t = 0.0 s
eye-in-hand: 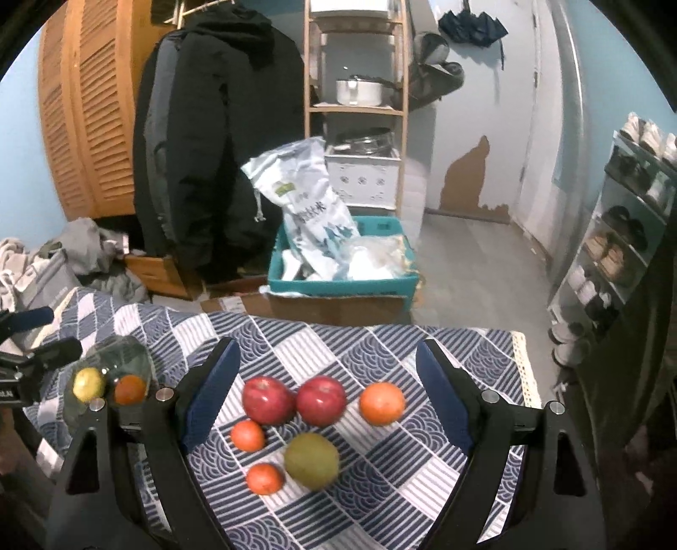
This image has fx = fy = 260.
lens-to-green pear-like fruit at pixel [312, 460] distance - 240mm
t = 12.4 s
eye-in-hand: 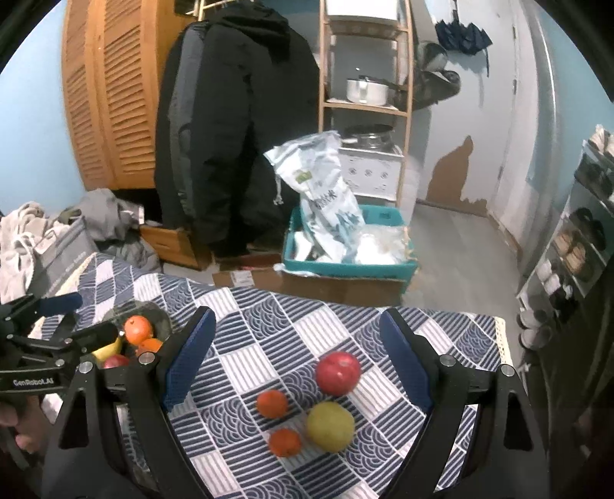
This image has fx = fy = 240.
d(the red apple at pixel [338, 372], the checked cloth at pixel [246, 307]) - 217mm
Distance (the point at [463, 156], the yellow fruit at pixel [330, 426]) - 1709mm
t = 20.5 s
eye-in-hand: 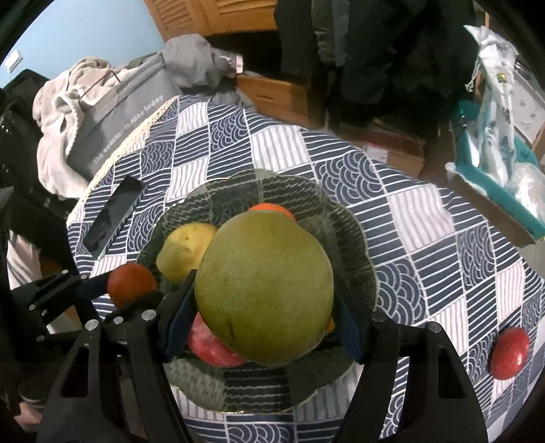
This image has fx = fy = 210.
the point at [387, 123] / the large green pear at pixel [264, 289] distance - 746mm
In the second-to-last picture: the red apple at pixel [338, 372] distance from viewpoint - 299mm
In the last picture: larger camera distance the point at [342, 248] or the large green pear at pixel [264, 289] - The point at [342, 248]
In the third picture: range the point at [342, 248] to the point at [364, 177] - 90mm
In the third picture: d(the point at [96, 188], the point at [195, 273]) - 392mm
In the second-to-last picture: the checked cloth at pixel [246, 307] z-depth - 437mm
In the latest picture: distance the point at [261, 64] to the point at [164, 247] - 829mm
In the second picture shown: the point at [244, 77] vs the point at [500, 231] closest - The point at [244, 77]
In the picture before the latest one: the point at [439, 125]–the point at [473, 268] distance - 909mm
